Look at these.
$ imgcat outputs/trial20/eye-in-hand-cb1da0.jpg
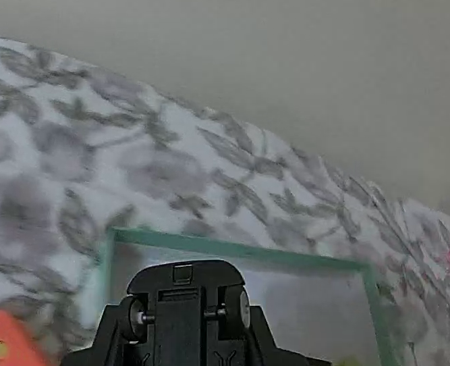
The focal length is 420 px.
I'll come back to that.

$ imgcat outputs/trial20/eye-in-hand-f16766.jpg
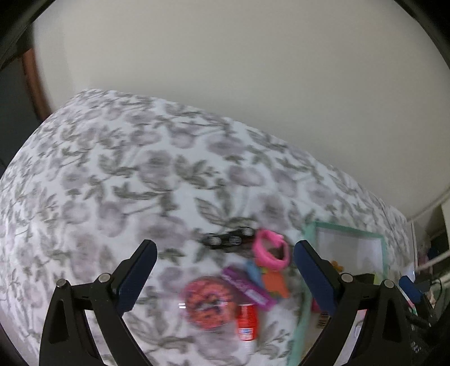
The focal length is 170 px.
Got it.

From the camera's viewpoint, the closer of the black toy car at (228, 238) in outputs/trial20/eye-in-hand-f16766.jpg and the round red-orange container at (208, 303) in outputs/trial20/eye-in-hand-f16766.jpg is the round red-orange container.
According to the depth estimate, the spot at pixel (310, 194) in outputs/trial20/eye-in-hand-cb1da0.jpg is 415 mm from the camera.
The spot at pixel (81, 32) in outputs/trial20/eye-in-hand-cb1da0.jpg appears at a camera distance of 380 mm.
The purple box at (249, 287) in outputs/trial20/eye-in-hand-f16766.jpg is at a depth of 186 mm.
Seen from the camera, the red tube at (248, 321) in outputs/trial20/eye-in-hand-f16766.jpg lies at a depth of 166 mm.
